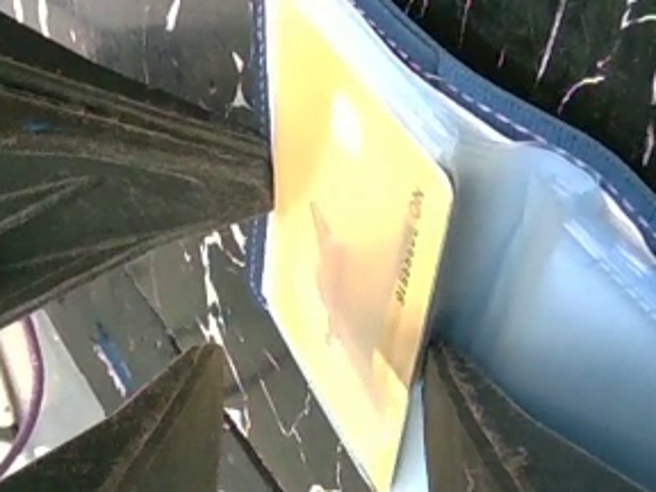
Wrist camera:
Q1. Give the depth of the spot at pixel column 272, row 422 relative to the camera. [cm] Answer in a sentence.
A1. It's roughly 25.1 cm from the lens.

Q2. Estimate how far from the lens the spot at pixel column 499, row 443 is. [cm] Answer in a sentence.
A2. Its depth is about 9.8 cm.

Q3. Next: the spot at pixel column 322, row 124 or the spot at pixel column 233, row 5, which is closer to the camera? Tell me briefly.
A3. The spot at pixel column 322, row 124, it seems.

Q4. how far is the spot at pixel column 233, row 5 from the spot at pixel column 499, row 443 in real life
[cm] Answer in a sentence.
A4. They're about 12.4 cm apart.

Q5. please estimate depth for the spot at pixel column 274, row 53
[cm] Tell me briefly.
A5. About 16.1 cm.

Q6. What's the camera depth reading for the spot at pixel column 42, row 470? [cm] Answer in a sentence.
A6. It's about 9.0 cm away.

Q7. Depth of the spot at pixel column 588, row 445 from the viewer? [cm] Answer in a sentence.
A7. I'd estimate 11.8 cm.

